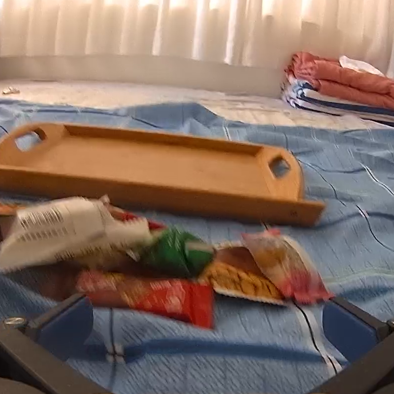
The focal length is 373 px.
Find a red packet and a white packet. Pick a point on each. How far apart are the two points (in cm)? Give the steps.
Red packet: pixel (162, 297), depth ≈ 19.3 cm
White packet: pixel (62, 229), depth ≈ 20.2 cm
Offset in the image plane ≈ 6.9 cm
Depth offset = 20.2 - 19.3 = 0.9 cm
Total distance = sqrt(offset in the image plane^2 + depth offset^2) = sqrt(6.9^2 + 0.9^2) = 7.0 cm
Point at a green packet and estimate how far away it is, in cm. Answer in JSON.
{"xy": [177, 252], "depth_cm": 22.7}
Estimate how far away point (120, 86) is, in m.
1.513
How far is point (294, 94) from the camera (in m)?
1.531
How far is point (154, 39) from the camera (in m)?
1.619
